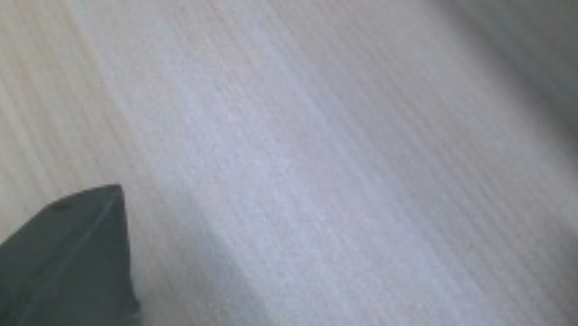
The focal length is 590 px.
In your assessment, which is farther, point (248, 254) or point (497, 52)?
point (497, 52)

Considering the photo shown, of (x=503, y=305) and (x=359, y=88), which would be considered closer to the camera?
(x=503, y=305)

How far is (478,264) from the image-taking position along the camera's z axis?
10.2cm

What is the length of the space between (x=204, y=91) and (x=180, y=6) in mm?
26

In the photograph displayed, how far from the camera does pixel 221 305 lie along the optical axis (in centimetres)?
10.0

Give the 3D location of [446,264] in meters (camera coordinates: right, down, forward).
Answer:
(0.028, 0.018, 0.102)

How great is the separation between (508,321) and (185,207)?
0.060 metres

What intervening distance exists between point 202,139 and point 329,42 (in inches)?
1.42

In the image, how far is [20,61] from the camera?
5.15 inches

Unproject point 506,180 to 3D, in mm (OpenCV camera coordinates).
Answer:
(41, 3, 110)

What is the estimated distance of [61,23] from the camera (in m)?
0.136

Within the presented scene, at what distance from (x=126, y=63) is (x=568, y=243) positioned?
0.096 meters

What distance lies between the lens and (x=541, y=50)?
0.126 m

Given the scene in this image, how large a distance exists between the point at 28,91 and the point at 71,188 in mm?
27

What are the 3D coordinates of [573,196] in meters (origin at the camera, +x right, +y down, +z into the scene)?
(0.054, 0.006, 0.108)

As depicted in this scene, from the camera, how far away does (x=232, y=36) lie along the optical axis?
0.132 metres

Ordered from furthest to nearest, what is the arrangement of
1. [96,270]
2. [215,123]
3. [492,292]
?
[215,123], [492,292], [96,270]

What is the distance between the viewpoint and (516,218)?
106 mm

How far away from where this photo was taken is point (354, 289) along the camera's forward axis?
0.101m

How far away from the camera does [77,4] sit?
0.139 metres

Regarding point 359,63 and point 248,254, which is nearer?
point 248,254

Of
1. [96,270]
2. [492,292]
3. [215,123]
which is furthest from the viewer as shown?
[215,123]

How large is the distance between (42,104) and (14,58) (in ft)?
0.050
